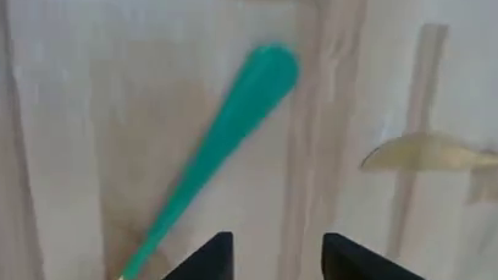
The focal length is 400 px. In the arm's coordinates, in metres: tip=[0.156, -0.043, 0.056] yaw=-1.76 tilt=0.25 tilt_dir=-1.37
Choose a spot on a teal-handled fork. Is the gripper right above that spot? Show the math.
Teal-handled fork: pixel (210, 158)
Where the gripper would land: (237, 191)
Error right in the image ≈ -0.012 m
Error up in the image ≈ 0.016 m
Image right, in the arm's axes = (cos(yaw), sin(yaw)) = (cos(-1.76), sin(-1.76)) = (-0.188, -0.982)
Image up, in the arm's axes = (-sin(yaw), cos(yaw)) = (0.982, -0.188)
Move = error right × image right + error up × image up = -0.012 × (-0.188, -0.982) + 0.016 × (0.982, -0.188) = (0.018, 0.009) m
Goal = tip + move = (0.156, -0.043) + (0.018, 0.009) = (0.174, -0.034) m
Distance to move = √(0.018² + 0.009²) = 0.02012 m
Lined up (within 0.02 m)? 0.02012 ≥ 0.02, so no
